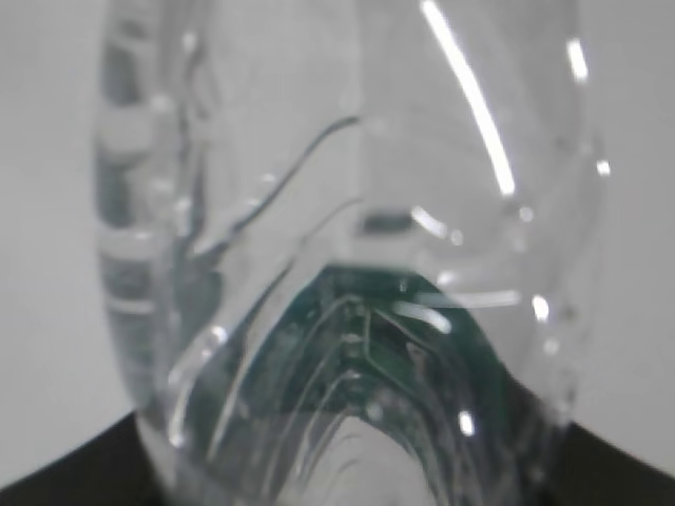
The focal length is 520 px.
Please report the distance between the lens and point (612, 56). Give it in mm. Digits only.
316

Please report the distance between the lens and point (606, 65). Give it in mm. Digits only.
318

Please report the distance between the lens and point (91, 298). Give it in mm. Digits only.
430

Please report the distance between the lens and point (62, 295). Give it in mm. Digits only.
399

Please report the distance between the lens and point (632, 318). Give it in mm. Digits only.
301

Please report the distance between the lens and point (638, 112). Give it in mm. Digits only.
309

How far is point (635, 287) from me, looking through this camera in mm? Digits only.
303

